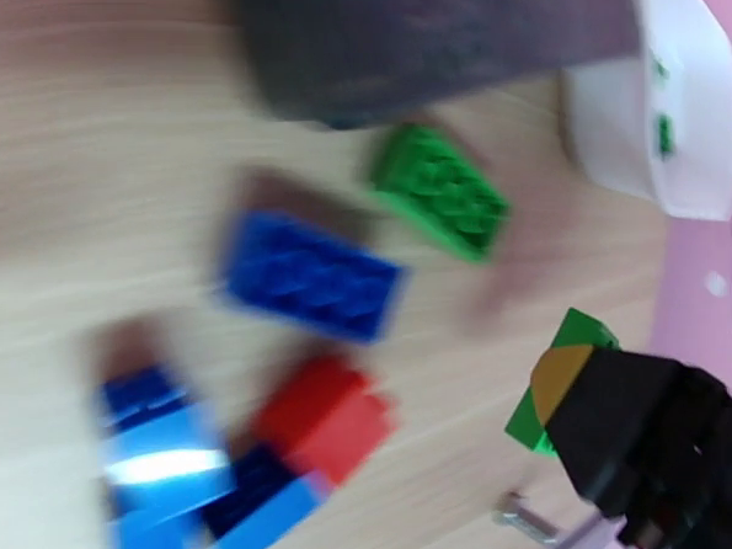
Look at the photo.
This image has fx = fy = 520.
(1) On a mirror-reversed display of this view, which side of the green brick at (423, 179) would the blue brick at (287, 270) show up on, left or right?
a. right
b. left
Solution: a
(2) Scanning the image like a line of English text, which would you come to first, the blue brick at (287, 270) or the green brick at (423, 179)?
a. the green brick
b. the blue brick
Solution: b
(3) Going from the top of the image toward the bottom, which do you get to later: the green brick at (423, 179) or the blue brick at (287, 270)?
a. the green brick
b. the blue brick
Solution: b
